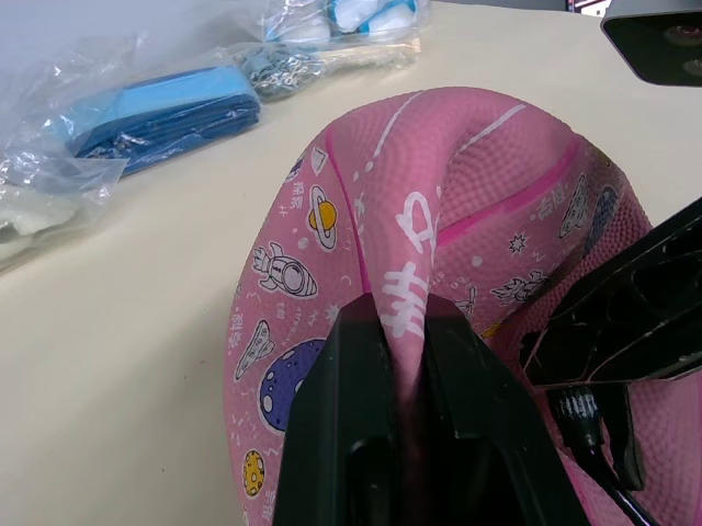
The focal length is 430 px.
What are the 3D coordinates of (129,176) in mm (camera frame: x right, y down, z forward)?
(-228, -93, 437)

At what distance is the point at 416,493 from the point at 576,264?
0.311 feet

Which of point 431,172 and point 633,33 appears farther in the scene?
point 633,33

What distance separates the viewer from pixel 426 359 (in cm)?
6.8

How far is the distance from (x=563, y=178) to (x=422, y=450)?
8.5cm

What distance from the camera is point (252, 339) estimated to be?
0.14 metres

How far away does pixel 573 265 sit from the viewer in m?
0.13

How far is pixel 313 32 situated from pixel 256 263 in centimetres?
54.1

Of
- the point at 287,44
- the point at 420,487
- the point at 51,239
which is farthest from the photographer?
the point at 287,44

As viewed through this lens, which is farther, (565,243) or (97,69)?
(97,69)

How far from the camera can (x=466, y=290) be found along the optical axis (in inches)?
4.77

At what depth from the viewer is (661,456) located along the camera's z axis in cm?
11.4

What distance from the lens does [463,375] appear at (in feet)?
0.21

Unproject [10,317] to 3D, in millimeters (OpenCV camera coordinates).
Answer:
(-246, 34, 306)

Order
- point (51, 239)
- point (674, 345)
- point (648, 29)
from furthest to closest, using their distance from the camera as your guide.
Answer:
point (51, 239) > point (648, 29) > point (674, 345)

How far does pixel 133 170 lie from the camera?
43.5cm

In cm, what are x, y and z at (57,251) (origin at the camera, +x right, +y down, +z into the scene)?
(-24.7, -1.4, 35.7)

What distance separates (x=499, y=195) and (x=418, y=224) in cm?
4.3

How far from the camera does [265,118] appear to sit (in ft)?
1.59

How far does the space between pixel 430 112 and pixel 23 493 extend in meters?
0.26

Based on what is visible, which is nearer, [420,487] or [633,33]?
[420,487]

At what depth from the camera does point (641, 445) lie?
0.372ft

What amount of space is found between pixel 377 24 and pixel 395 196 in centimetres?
58.3
